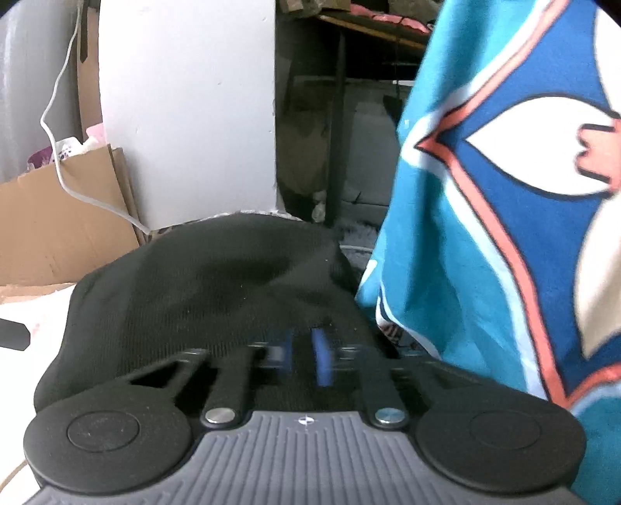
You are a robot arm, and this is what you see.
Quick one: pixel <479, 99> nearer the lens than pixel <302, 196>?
Yes.

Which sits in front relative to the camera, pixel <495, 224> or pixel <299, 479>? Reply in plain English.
The closer one is pixel <299, 479>.

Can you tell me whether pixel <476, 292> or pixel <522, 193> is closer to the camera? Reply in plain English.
Pixel <522, 193> is in front.

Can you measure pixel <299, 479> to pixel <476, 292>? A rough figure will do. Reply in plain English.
Roughly 103 millimetres.

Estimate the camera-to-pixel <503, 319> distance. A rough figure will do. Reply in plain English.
94 millimetres.

